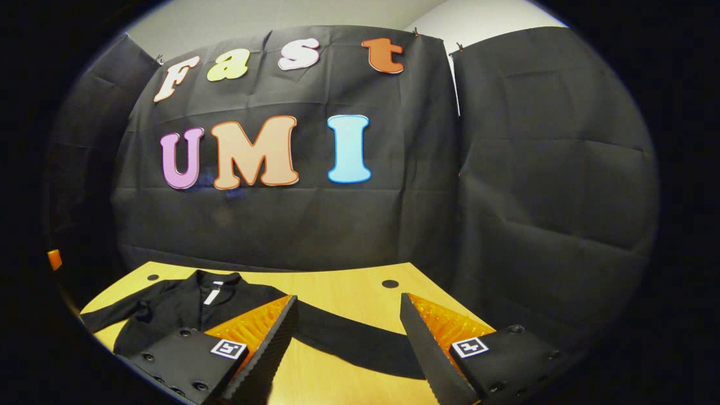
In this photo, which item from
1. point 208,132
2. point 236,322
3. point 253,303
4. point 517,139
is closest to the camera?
point 236,322

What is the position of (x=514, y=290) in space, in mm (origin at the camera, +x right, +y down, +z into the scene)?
(591, 353, 580)

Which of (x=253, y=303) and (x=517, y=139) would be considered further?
(x=517, y=139)

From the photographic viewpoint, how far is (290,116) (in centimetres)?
73.9

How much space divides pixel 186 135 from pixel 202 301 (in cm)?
79.1

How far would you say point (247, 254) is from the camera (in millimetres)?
744

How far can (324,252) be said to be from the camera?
30.65 inches

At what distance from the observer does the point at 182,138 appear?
2.209 feet

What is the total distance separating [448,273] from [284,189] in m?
0.823

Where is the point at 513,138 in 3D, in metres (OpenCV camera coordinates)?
(0.582, -0.286, 0.622)

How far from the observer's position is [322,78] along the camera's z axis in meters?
0.743

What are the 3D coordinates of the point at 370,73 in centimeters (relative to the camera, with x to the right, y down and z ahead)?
(5.5, -63.5, 76.6)

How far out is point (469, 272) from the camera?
79.6 centimetres

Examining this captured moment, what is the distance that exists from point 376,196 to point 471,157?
0.461 meters

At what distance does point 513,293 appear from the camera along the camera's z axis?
579 millimetres

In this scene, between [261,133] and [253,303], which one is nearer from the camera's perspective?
[253,303]

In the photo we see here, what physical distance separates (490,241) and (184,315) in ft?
3.371

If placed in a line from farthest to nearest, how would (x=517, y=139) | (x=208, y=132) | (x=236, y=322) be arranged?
(x=208, y=132)
(x=517, y=139)
(x=236, y=322)

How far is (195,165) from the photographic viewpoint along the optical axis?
695 mm

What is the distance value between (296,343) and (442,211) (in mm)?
755

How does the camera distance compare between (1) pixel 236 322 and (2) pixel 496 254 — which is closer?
(1) pixel 236 322

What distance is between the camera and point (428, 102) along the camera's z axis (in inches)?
31.62

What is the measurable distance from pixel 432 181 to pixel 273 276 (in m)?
0.710
